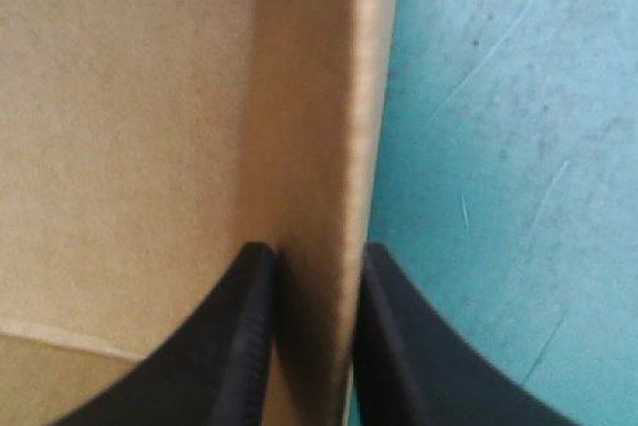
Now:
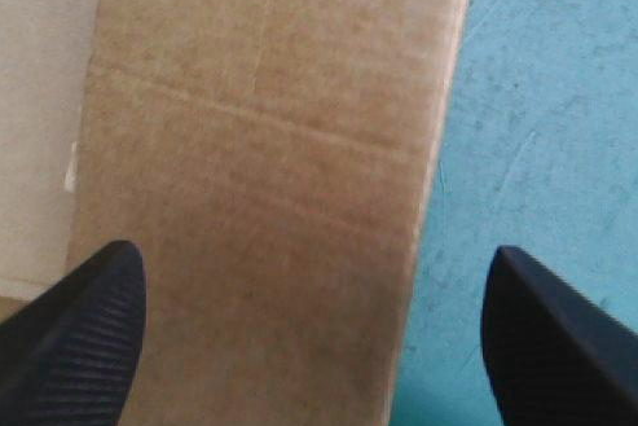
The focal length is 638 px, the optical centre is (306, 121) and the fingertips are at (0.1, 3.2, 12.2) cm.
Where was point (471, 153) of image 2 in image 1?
[496, 185]
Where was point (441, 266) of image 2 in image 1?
[467, 310]
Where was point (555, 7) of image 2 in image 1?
[589, 17]
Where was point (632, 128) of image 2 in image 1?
out of view
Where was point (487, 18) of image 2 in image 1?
[509, 34]
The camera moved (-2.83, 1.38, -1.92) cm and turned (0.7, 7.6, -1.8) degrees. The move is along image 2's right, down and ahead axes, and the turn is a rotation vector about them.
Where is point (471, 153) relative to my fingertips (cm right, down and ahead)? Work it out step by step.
In image 1: (496, 185)
Lens distortion: small
Without the rotation = (496, 185) rotated by (-0.7, -7.6, 1.8) degrees = (405, 195)
Shift in x = 405 − 471 = -66 px
Pixels from centre = 405 − 306 = 99 px
Depth = (focal length × move right − pixels from centre × move ahead) ÷ shift = (638 × (-2.83) − 99 × (-1.92)) ÷ (-66) = (-1805.54 − (-190.08)) ÷ (-66) = -1615.46 ÷ (-66) = 24.5 cm
Right of the camera = (x − centre x) × depth ÷ focal length = (471 − 306) × 24.5 ÷ 638 = 6.3 cm
Down from the camera = (y − centre y) × depth ÷ focal length = (153 − 121) × 24.5 ÷ 638 = 1.2 cm
Offset = (right, down, depth) − fingertips = (6.3, 1.2, 24.5) − (0.1, 3.2, 12.2) = (6.2, -2.0, 12.3) cm
Between the fingers? no
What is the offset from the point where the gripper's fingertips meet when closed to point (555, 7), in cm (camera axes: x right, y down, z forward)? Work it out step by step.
In image 1: (589, 17)
Lens distortion: small
Without the rotation = (589, 17) rotated by (-0.7, -7.6, 1.8) degrees = (495, 37)
Shift in x = 495 − 555 = -60 px
Pixels from centre = 495 − 306 = 189 px
Depth = (focal length × move right − pixels from centre × move ahead) ÷ shift = (638 × (-2.83) − 189 × (-1.92)) ÷ (-60) = (-1805.54 − (-362.88)) ÷ (-60) = -1442.66 ÷ (-60) = 24.0 cm
Right of the camera = (x − centre x) × depth ÷ focal length = (555 − 306) × 24.0 ÷ 638 = 9.4 cm
Down from the camera = (y − centre y) × depth ÷ focal length = (7 − 121) × 24.0 ÷ 638 = -4.3 cm
Offset = (right, down, depth) − fingertips = (9.4, -4.3, 24.0) − (0.1, 3.2, 12.2) = (9.3, -7.5, 11.8) cm
Between the fingers? no
